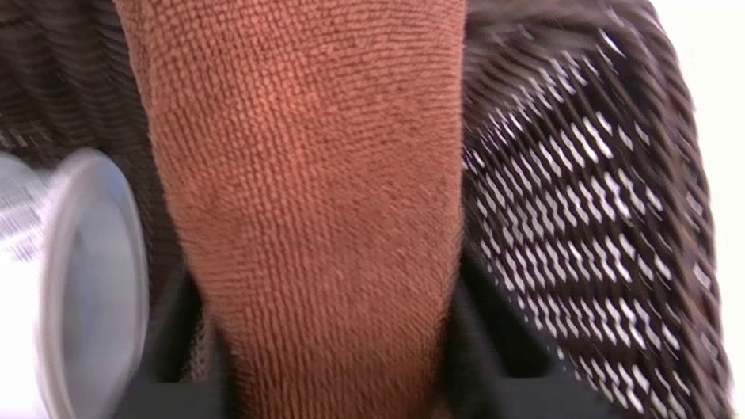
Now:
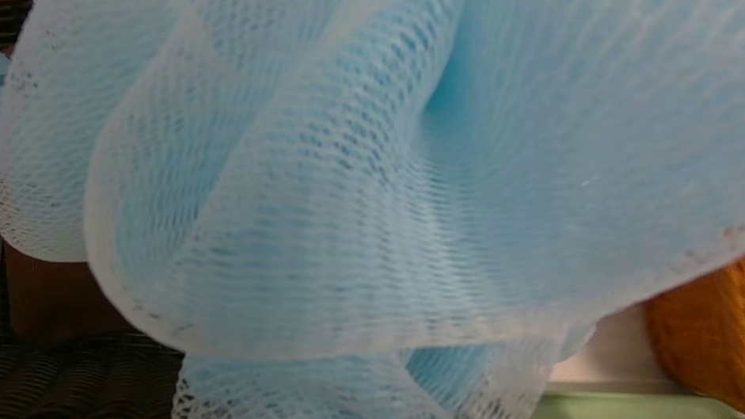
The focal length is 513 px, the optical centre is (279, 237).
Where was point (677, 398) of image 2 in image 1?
out of view
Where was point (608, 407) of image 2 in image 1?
out of view
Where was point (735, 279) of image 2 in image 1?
out of view
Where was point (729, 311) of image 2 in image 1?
out of view
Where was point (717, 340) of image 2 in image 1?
out of view
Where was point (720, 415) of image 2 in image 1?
out of view
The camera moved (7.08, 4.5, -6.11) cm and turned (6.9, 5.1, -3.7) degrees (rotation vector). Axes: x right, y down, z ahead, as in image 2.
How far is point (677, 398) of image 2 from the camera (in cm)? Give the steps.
Match in image 1: out of view, so can't triangulate
Estimated depth ~ 34.8 cm
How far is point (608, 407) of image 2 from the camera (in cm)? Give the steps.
Match in image 1: out of view, so can't triangulate
Estimated depth ~ 33.9 cm
